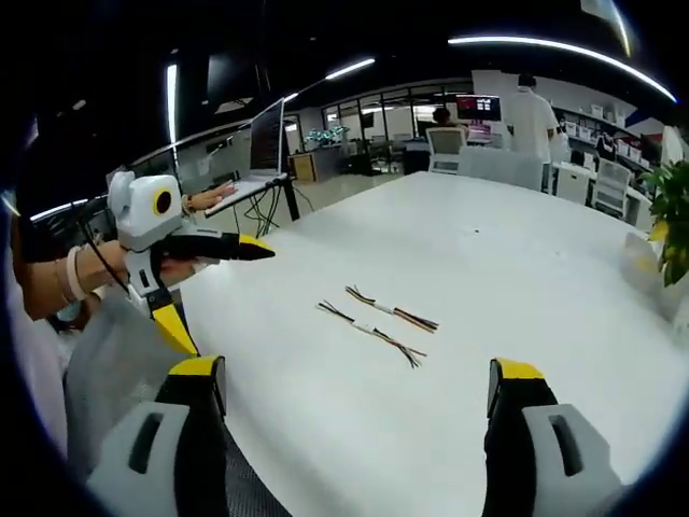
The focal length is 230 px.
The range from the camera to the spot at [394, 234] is 0.5 m.
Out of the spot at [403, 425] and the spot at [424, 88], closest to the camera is the spot at [403, 425].
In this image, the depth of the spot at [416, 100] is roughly 4.3 m.
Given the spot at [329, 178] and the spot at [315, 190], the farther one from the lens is the spot at [329, 178].
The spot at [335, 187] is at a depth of 4.2 m.
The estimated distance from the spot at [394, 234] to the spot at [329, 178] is 4.9 m.
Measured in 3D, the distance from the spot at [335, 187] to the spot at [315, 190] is 0.4 m.
